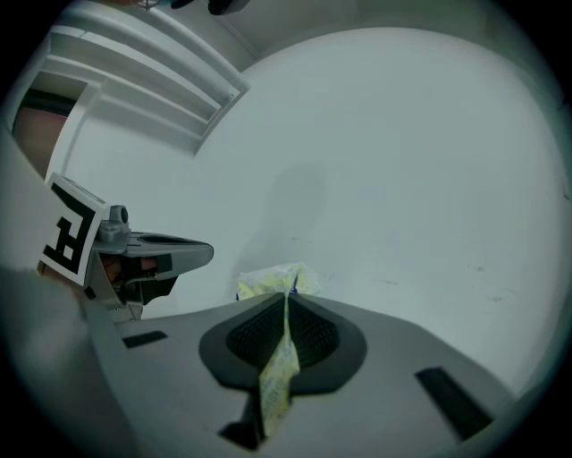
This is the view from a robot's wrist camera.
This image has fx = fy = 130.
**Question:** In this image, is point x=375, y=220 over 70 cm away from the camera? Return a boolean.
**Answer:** False

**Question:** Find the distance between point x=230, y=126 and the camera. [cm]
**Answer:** Point x=230, y=126 sits about 66.3 cm away.

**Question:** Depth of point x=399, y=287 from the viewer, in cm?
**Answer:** Somewhere near 24.8 cm.

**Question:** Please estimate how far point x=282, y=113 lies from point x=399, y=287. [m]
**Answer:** I'd say 0.723 m.

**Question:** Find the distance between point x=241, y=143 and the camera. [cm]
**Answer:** 57.8 cm from the camera.

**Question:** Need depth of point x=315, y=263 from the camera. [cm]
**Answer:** I'd estimate 36.1 cm.

